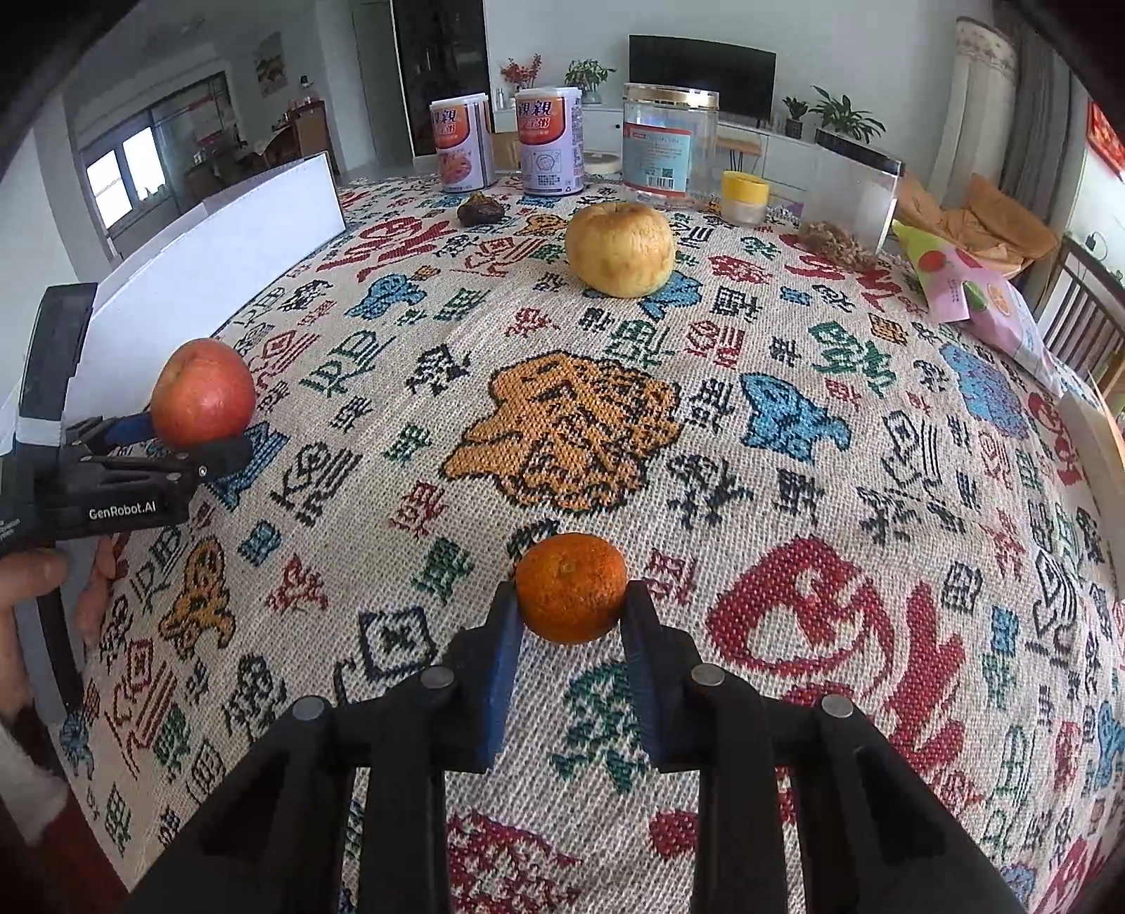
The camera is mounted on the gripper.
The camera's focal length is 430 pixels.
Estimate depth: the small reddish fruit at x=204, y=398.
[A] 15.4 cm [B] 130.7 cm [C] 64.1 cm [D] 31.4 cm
[A] 15.4 cm
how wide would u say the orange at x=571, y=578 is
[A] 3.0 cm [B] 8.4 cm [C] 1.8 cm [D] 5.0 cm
[A] 3.0 cm
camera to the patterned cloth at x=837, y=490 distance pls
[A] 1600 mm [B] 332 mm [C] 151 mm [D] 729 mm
[C] 151 mm
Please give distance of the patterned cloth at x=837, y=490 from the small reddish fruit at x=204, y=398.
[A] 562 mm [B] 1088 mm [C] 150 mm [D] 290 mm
[D] 290 mm
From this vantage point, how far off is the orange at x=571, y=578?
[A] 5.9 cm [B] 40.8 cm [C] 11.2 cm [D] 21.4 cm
[C] 11.2 cm
